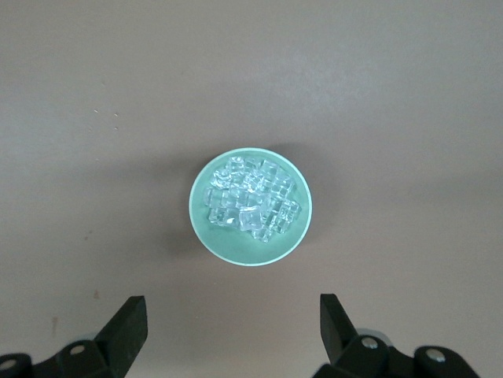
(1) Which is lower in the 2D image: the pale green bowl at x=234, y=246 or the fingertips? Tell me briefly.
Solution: In the 2D image, the fingertips appear lower than the pale green bowl at x=234, y=246.
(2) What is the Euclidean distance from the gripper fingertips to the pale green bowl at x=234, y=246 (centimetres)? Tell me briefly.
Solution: I'd put it at 19.8 cm.
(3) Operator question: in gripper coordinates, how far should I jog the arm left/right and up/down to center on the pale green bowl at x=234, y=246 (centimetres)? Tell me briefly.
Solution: It's 1.0 cm to the left and 2.9 cm down.
